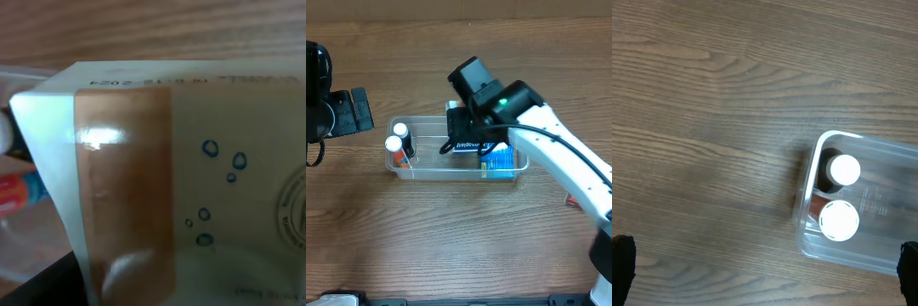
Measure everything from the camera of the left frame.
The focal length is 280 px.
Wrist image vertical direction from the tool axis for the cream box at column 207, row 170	Up.
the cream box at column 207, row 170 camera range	6.4cm.
